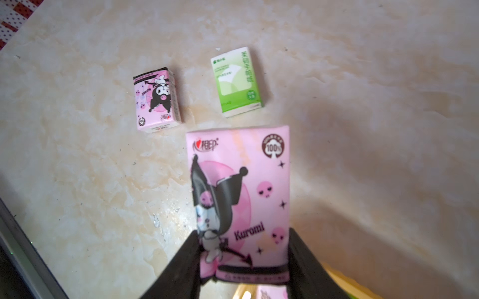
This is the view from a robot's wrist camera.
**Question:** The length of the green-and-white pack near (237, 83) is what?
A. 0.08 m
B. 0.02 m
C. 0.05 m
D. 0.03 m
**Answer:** A

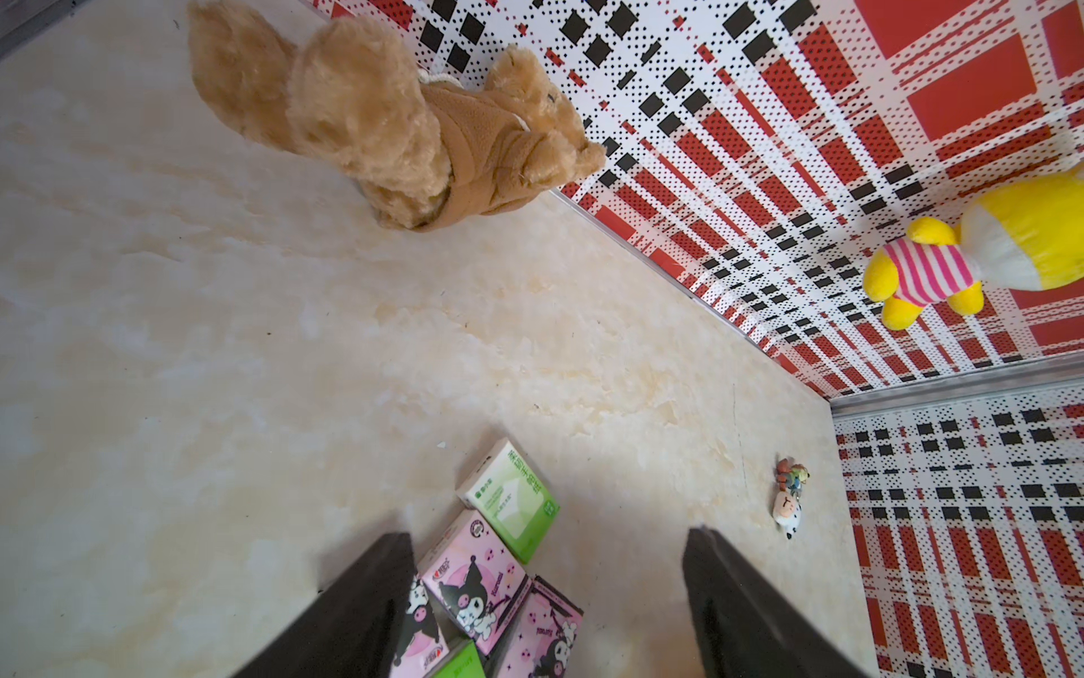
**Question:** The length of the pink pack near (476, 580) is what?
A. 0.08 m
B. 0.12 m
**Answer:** A

